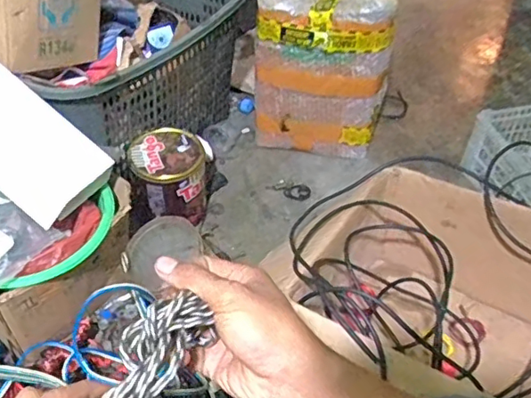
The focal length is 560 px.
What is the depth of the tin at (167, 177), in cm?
112.3
